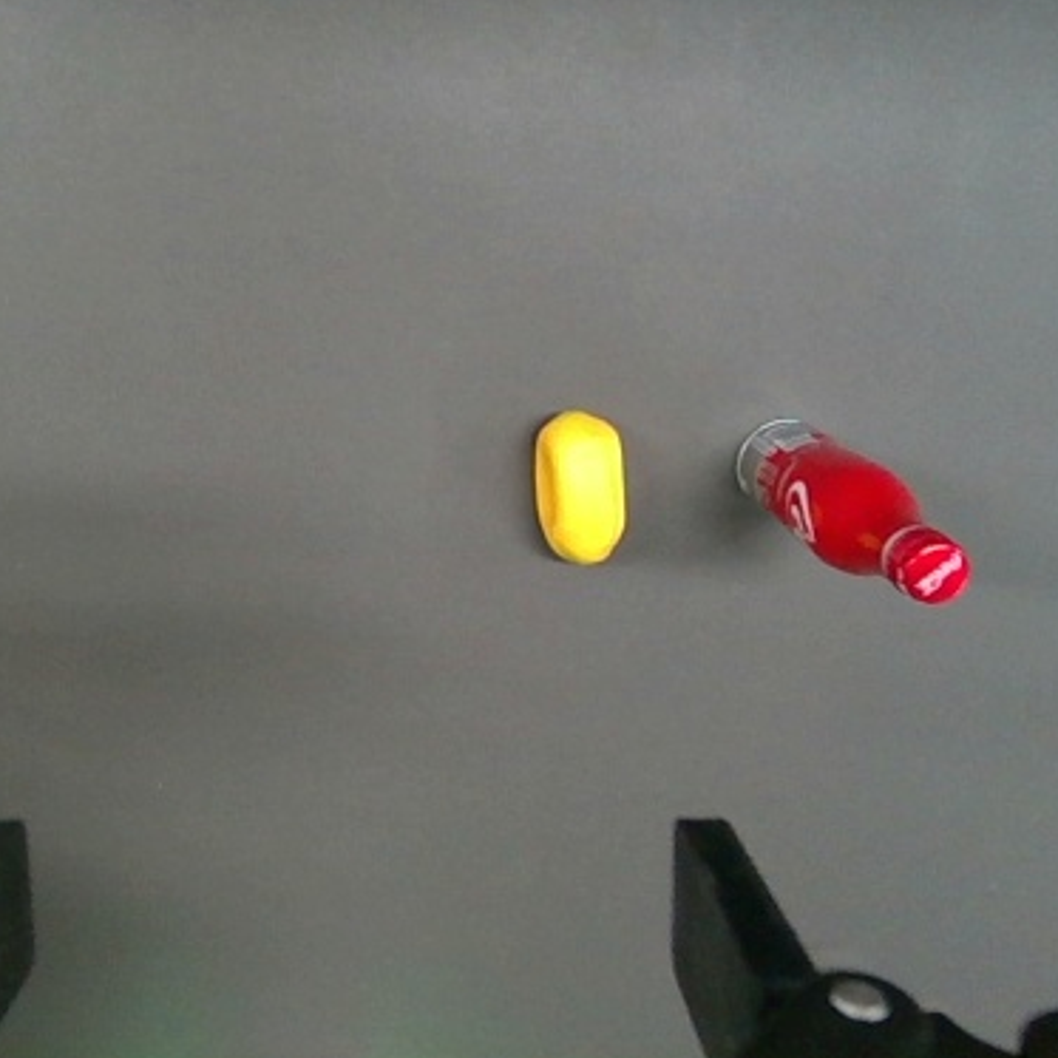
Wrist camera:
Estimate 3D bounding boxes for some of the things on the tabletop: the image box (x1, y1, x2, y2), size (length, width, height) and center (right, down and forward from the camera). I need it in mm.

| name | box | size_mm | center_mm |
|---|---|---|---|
| red soda bottle | [737, 420, 973, 604] | [41, 40, 181] | [140, -16, 533] |
| yellow object | [536, 411, 627, 564] | [77, 43, 46] | [26, -25, 586] |

